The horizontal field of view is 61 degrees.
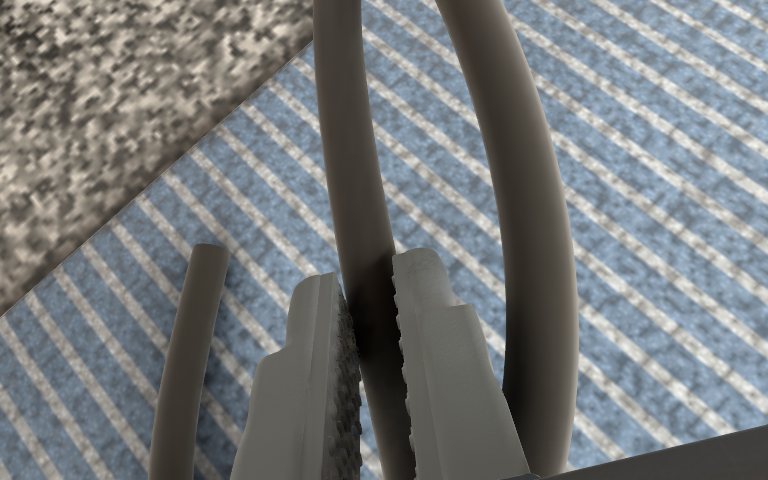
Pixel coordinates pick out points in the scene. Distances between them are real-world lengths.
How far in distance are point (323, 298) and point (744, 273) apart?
155mm

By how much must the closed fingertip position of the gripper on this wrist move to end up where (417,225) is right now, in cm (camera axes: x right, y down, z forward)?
(1.5, -1.9, 9.0)

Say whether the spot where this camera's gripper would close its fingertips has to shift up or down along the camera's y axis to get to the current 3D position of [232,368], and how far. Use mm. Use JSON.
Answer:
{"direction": "down", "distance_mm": 33}

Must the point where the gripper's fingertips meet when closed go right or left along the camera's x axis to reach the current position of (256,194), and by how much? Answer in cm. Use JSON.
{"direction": "left", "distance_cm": 4.8}

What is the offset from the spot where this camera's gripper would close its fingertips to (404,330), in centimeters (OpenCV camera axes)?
(0.6, 0.3, -3.5)

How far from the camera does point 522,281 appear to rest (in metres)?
0.12

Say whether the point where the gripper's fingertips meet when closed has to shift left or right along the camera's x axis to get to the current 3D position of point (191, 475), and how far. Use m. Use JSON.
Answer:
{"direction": "left", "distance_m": 0.059}

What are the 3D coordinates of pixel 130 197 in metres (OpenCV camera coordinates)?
(-0.116, -0.019, 0.297)

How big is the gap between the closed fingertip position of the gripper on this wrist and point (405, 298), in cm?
2.5

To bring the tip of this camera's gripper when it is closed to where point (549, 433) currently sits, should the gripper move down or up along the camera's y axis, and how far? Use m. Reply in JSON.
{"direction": "down", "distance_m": 0.021}

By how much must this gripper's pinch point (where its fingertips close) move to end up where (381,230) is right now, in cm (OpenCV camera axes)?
(0.2, -1.6, 0.3)

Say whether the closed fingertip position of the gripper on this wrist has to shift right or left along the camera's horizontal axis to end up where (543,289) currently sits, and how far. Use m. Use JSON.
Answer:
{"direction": "right", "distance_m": 0.032}

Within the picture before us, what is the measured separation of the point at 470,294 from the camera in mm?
230

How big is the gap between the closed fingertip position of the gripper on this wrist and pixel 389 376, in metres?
0.02

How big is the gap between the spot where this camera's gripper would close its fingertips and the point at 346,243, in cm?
1.5

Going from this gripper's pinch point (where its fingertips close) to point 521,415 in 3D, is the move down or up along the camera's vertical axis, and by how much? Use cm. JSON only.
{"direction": "down", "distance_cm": 1.8}

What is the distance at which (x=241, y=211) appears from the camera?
10.09 inches

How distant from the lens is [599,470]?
0.06m

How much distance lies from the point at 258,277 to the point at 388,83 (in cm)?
9.4

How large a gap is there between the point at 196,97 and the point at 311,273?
0.12m
